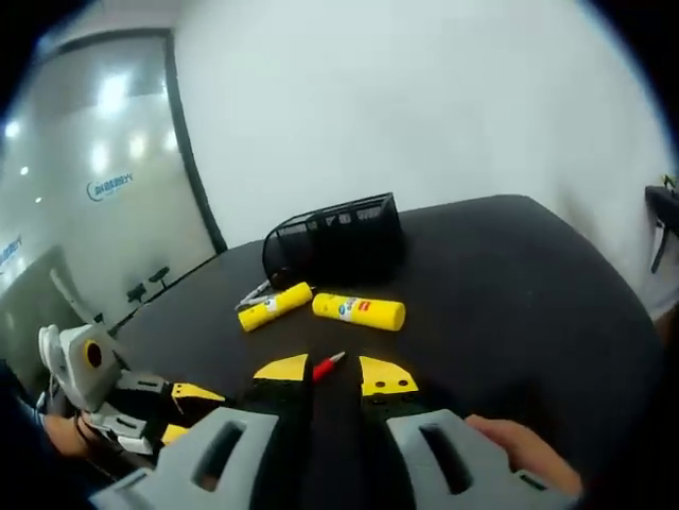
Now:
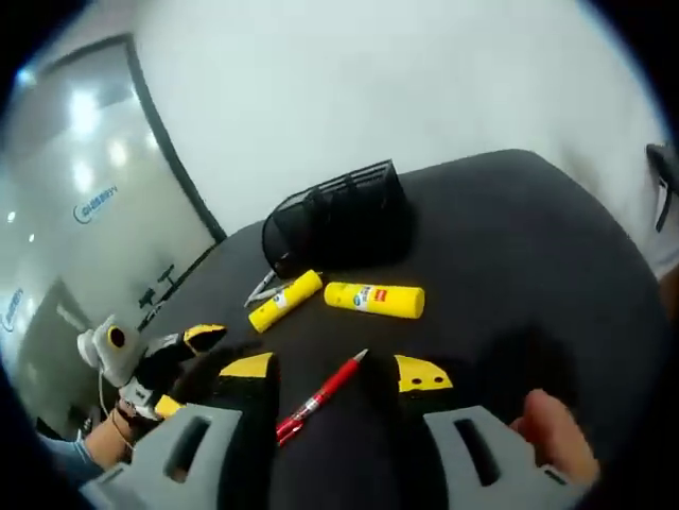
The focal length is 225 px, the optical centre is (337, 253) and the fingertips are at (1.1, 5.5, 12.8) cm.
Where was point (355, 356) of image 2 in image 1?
[332, 357]
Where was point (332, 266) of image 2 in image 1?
[326, 282]
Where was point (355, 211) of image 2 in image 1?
[354, 236]
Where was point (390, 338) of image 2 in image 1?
[369, 346]
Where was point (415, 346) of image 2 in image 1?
[391, 356]
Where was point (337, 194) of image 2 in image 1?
[338, 219]
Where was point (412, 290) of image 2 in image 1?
[393, 304]
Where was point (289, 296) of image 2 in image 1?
[279, 302]
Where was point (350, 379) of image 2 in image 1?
[324, 379]
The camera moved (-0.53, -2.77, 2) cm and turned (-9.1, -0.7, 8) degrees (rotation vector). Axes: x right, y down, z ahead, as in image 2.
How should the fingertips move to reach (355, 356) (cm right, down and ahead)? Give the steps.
Match in image 1: (332, 357)
Lens distortion: small
With the camera's turn undone = (332, 357) rotated by (9.1, 0.7, -8) degrees = (346, 316)
Disparity in y = 316 − 356 = -40 px
Pixels from centre = 316 − 253 = 63 px
Depth = (focal length × move down − pixels from centre × move ahead) ÷ disparity = (225 × (-2.77) − 63 × 2) ÷ (-40) = (-623.25 − 126) ÷ (-40) = -749.25 ÷ (-40) = 18.7 cm
Right of the camera ≈ 1.7 cm
Down from the camera ≈ 9.3 cm
Offset = (right, down, depth) − fingertips = (1.7, 9.3, 18.7) − (1.1, 5.5, 12.8) = (0.6, 3.8, 5.9) cm
Between the fingers? no
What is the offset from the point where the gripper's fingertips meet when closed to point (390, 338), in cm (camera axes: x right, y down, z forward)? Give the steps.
Match in image 1: (369, 346)
Lens distortion: small
With the camera's turn undone = (369, 346) rotated by (9.1, 0.7, -8) degrees = (380, 301)
Disparity in y = 301 − 338 = -37 px
Pixels from centre = 301 − 253 = 48 px
Depth = (focal length × move down − pixels from centre × move ahead) ÷ disparity = (225 × (-2.77) − 48 × 2) ÷ (-37) = (-623.25 − 96) ÷ (-37) = -719.25 ÷ (-37) = 19.4 cm
Right of the camera ≈ 5.0 cm
Down from the camera ≈ 7.9 cm
Offset = (right, down, depth) − fingertips = (5.0, 7.9, 19.4) − (1.1, 5.5, 12.8) = (3.9, 2.4, 6.6) cm
Between the fingers? no
